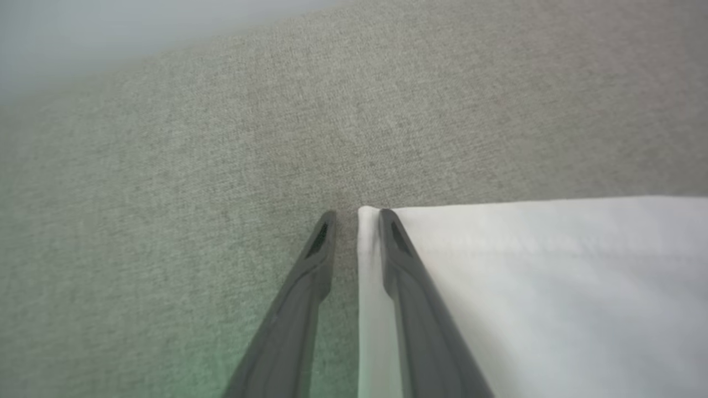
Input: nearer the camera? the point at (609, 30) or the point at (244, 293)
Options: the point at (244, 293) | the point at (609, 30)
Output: the point at (244, 293)
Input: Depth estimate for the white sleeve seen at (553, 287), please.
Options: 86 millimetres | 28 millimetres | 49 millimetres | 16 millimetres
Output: 86 millimetres
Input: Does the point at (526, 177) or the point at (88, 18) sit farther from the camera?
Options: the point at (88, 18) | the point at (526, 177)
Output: the point at (88, 18)
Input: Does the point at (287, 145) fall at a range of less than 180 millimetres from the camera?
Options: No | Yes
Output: Yes
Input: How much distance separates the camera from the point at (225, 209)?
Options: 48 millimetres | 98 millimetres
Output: 98 millimetres
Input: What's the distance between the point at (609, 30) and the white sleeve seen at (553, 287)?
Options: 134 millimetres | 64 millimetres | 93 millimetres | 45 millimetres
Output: 134 millimetres
